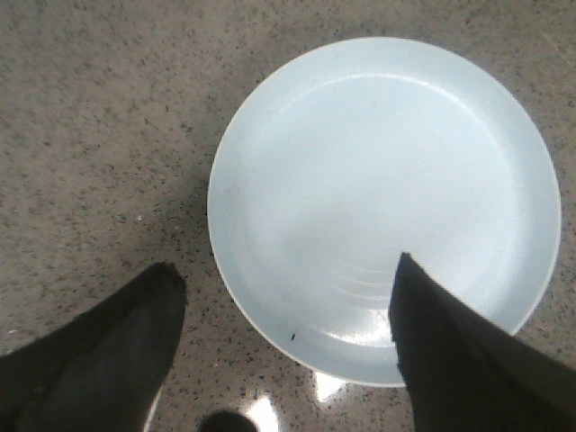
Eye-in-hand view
Need depth of the point at (x=553, y=192) from the camera. (Unit: cm)

23.5 cm

Find the distance between the point at (x=376, y=42) and the camera. (Unit: cm)

24.3 cm

Please tell me the depth of the point at (x=531, y=132) as seen from the camera. (Unit: cm)

23.9 cm

So how far is the point at (x=376, y=42) from the point at (x=255, y=339) in cm?

17.4 cm

Estimate the distance from the camera to the point at (x=238, y=221). (Unit: cm)

23.6 cm

What is the depth value of the point at (x=112, y=211) in cm?

24.5 cm

